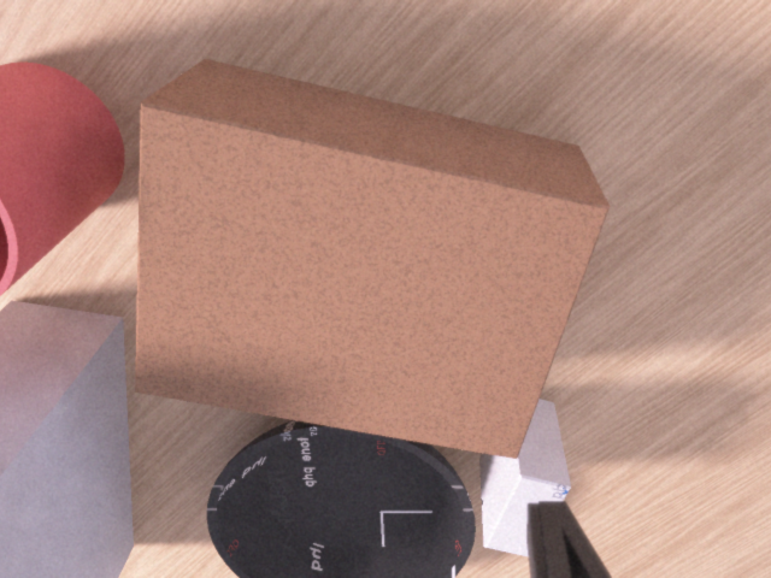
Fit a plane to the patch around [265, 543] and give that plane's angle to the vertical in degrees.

32

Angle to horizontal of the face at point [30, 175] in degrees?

90

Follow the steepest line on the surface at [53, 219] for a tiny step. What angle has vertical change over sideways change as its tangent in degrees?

90

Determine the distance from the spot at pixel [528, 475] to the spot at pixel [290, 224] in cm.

12.7

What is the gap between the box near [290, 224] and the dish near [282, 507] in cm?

2.3

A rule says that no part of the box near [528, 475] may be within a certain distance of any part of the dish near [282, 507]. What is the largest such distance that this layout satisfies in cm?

0.4

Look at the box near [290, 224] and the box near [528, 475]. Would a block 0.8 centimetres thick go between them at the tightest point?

yes

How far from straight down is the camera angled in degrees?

30

